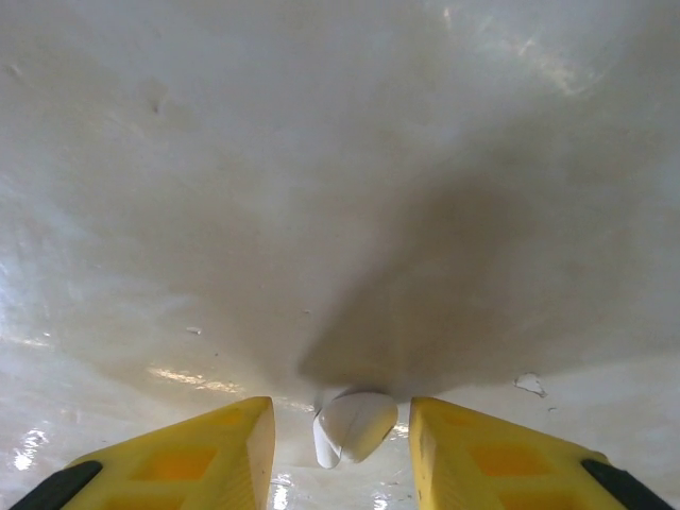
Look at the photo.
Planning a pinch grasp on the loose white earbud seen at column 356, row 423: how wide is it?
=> 2.0 cm.
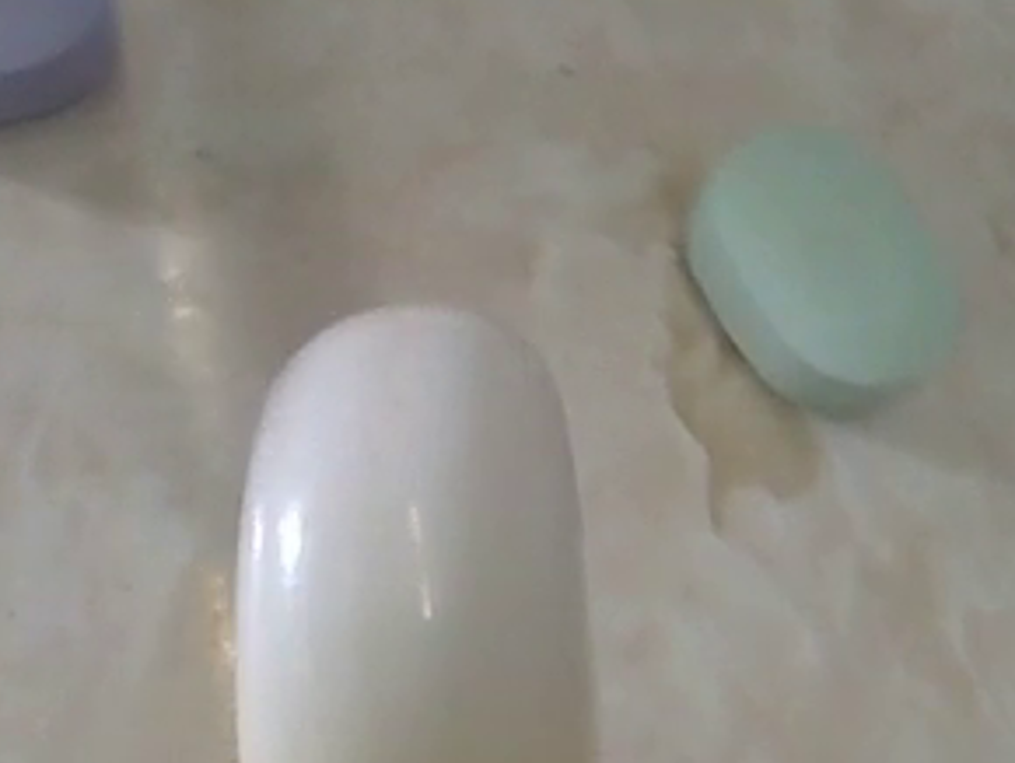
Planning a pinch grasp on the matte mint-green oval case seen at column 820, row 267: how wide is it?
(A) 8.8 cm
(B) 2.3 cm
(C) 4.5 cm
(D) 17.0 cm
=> (C) 4.5 cm
